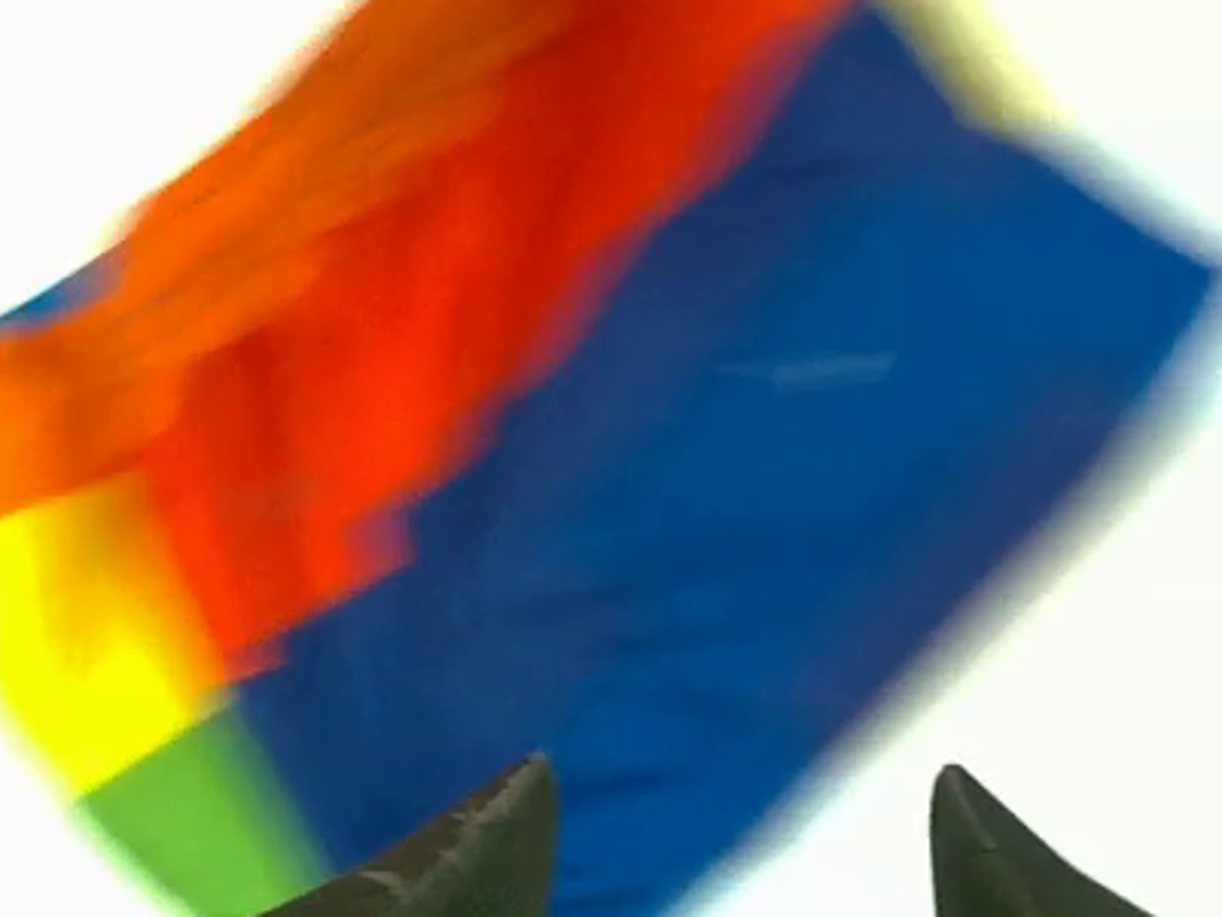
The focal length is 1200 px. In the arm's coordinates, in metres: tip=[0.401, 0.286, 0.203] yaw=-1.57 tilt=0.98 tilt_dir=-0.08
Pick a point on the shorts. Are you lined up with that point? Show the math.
Shorts: pixel (668, 522)
Where the gripper would land if it went straight down: (689, 775)
Gap right in the picture ≈ -0.006 m
Gap up in the picture ≈ 0.064 m
Picture right, in the arm's axes = (cos(yaw), sin(yaw)) = (cos(-1.57), sin(-1.57)) = (0.001, -1.000)
Picture up, in the arm's axes = (-sin(yaw), cos(yaw)) = (1.000, 0.001)
Move = gap right · picture right + gap up · picture up = -0.006 · (0.001, -1.000) + 0.064 · (1.000, 0.001) = (0.064, 0.006) m
New position = tip + move = (0.401, 0.286) + (0.064, 0.006) = (0.465, 0.292) m
Length of the move = √(0.064² + 0.006²) = 0.064 m
Lined up (within 0.02 m)? 0.064 ≥ 0.02, so no
